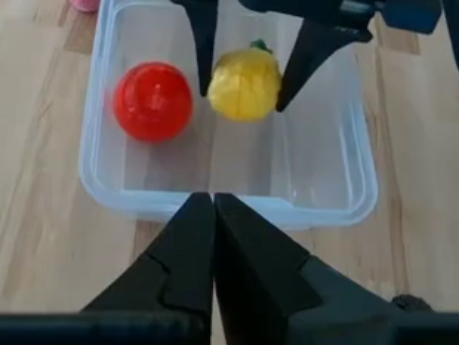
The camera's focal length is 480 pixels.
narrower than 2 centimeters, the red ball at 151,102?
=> Nope.
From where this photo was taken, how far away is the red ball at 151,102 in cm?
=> Approximately 32.7 centimeters.
